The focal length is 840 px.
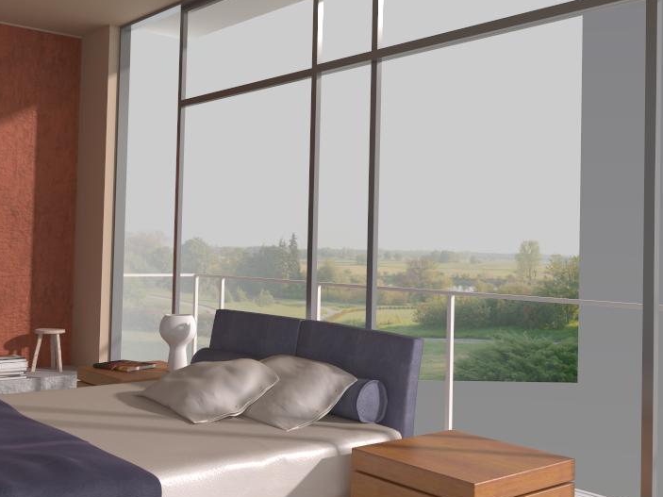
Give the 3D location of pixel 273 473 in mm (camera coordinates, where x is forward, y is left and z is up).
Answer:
(3123, 210, -830)

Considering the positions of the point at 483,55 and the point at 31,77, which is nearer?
the point at 31,77

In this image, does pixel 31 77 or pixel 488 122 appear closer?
pixel 31 77

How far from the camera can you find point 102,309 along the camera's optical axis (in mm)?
7015

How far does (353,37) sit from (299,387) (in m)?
21.3

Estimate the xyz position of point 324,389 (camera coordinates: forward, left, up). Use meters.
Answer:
(3.72, 0.03, -0.62)

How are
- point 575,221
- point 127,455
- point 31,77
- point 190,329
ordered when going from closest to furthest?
point 127,455 → point 190,329 → point 31,77 → point 575,221

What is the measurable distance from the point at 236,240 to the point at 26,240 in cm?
1675

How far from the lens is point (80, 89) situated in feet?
24.5

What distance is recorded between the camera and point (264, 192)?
23.9 metres

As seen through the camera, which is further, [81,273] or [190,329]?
[81,273]

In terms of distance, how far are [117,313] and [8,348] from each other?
0.95 metres

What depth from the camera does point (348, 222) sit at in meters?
23.9

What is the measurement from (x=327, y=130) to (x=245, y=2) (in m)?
17.8

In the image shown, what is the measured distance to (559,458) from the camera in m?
3.09

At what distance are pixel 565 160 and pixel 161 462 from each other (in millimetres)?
22350

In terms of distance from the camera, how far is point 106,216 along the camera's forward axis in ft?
23.0

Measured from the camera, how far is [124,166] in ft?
23.2

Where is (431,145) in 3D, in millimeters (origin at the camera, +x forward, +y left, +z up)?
(23880, -2878, 2959)

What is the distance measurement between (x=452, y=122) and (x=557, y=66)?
11.5ft

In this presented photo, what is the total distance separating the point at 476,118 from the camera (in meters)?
23.9

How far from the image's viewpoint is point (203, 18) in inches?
265

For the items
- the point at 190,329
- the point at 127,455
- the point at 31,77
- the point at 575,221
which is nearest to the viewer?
the point at 127,455
